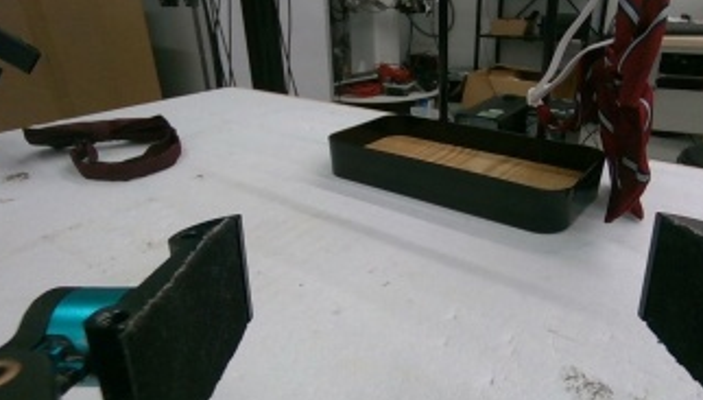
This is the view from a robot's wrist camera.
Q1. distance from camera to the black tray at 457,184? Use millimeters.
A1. 312 millimeters, roughly.

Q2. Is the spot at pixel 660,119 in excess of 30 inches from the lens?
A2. Yep.

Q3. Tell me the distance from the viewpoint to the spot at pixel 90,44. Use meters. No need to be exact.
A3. Looks like 1.81 meters.

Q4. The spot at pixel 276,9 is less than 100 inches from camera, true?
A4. Yep.

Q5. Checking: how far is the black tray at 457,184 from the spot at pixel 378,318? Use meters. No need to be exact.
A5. Just about 0.13 meters.

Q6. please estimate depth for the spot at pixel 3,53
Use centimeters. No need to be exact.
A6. Looks like 46 centimeters.

